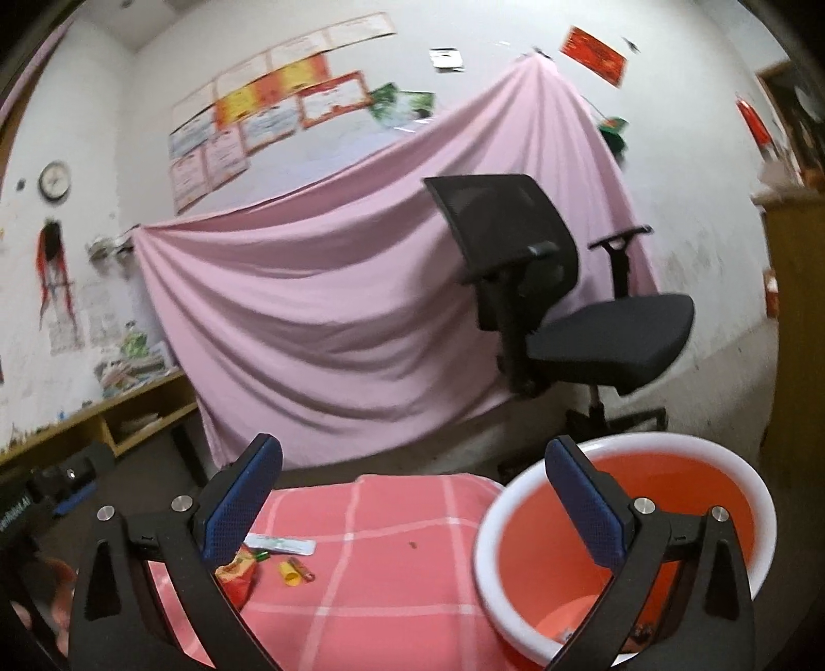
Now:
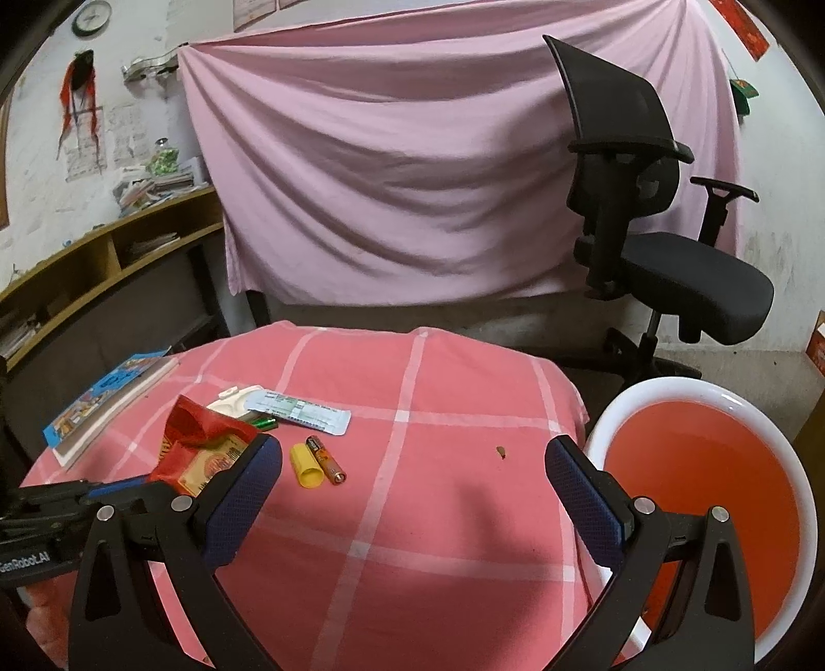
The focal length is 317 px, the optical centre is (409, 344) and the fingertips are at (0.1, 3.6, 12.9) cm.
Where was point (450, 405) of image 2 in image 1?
[379, 523]
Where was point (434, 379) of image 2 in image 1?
[368, 509]
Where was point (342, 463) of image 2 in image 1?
[312, 569]
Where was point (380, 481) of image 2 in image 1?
[336, 574]
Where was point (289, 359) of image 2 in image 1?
[270, 514]
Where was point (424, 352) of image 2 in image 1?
[360, 493]
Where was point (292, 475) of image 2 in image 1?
[280, 580]
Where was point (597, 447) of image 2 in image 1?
[486, 532]
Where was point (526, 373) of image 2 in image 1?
[435, 489]
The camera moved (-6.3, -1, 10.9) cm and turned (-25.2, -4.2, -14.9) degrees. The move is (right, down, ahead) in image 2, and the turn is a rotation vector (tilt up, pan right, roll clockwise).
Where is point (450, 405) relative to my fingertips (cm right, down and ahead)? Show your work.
Same point in image 1: (379, 523)
Lens distortion: too large to triangulate
Depth ≈ 21.5 cm
Right of the camera ≈ 2.8 cm
Down from the camera ≈ 4.3 cm
From the fingertips = (right, down, depth) - fingertips = (2.8, 4.3, 21.5) - (0.1, 3.6, 12.9) = (2.7, 0.7, 8.6) cm
Between the fingers? no
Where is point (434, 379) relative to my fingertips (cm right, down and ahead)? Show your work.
Same point in image 1: (368, 509)
Lens distortion: too large to triangulate
Depth ≈ 23.6 cm
Right of the camera = (x - centre x) · depth / focal length = (434 - 409) · 23.6 / 317 = 1.9 cm
Down from the camera = (y - centre y) · depth / focal length = (379 - 344) · 23.6 / 317 = 2.6 cm
From the fingertips = (right, down, depth) - fingertips = (1.9, 2.6, 23.6) - (0.1, 3.6, 12.9) = (1.8, -1.0, 10.7) cm
Between the fingers? no
